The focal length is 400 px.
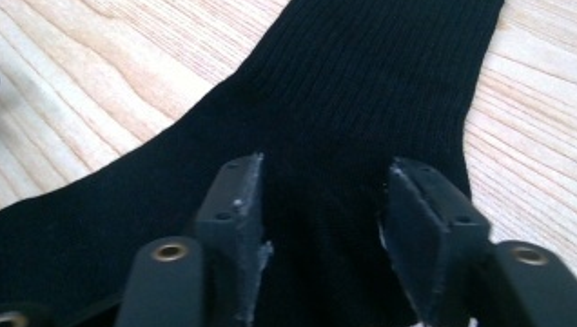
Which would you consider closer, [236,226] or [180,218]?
[236,226]

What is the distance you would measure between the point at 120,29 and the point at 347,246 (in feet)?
0.398

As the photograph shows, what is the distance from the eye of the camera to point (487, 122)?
13.0 centimetres

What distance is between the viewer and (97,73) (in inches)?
5.57

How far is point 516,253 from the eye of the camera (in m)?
0.065

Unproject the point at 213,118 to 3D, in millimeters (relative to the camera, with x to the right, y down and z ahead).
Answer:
(-23, -13, 120)

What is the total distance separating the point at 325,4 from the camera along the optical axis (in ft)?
0.499

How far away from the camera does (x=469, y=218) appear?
0.069 metres

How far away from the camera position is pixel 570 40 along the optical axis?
0.150 metres

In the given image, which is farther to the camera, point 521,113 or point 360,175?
point 521,113

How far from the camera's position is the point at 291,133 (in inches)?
4.37

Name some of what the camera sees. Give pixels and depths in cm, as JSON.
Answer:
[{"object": "ribbed cuff", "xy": [416, 13], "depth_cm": 15.2}]

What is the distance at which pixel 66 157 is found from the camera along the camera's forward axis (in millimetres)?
124

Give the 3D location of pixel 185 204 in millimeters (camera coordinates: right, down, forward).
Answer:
(-26, 10, 99)

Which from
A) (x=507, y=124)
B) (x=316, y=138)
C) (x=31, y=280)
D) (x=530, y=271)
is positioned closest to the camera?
(x=530, y=271)

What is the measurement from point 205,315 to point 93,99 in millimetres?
106

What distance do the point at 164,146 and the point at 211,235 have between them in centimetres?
6.1

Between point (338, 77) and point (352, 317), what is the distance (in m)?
0.070
